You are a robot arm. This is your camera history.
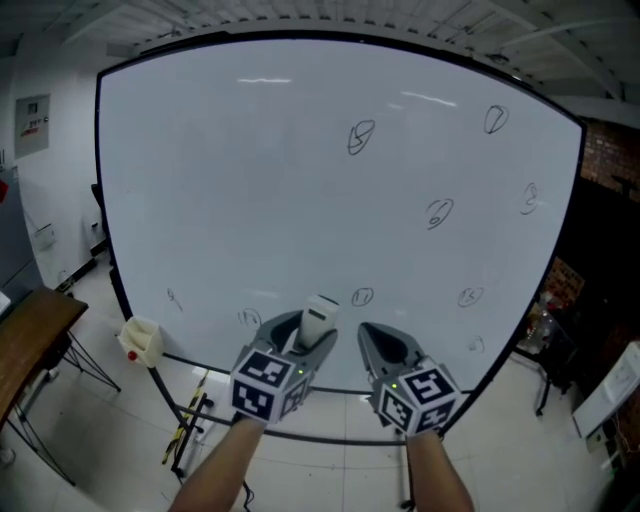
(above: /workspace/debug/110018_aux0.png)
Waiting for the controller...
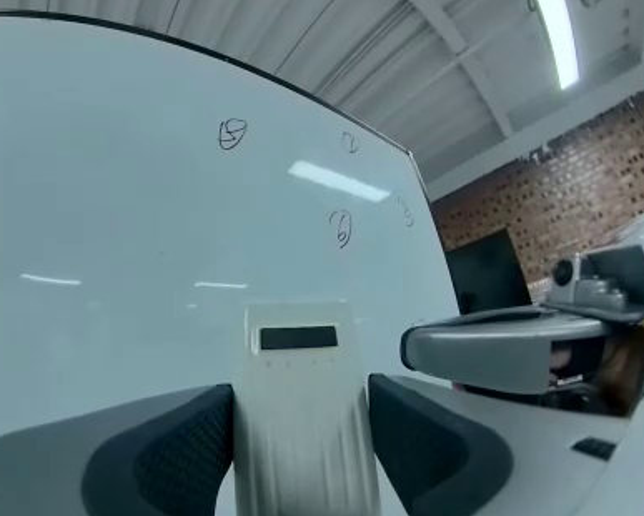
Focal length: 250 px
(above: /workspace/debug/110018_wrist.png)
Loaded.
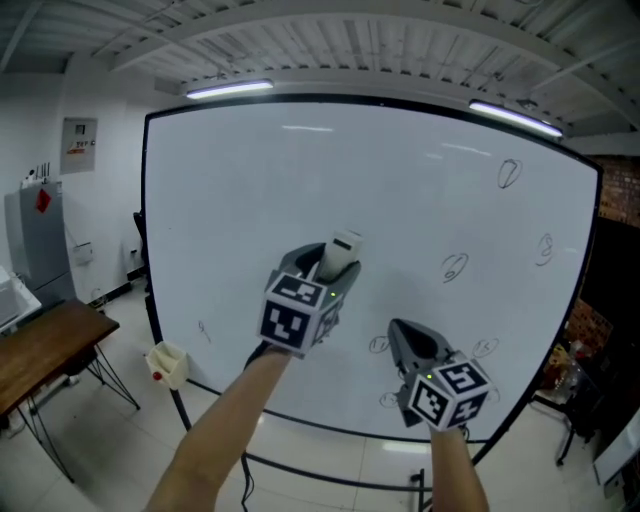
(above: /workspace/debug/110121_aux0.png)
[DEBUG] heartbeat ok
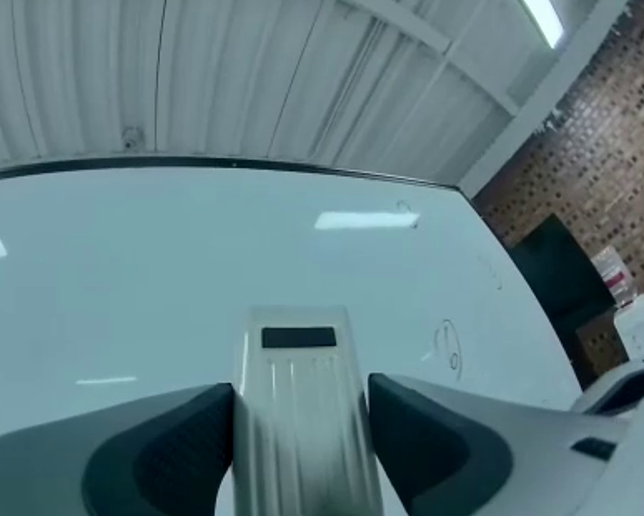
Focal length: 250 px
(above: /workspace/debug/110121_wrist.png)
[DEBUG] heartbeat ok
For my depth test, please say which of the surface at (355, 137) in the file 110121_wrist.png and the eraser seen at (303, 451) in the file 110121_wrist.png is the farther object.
surface at (355, 137) in the file 110121_wrist.png

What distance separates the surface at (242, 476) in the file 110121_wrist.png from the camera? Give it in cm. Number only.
6.3

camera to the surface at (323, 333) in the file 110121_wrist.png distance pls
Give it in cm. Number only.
9.6

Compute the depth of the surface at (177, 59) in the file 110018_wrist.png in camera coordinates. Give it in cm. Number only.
27.8

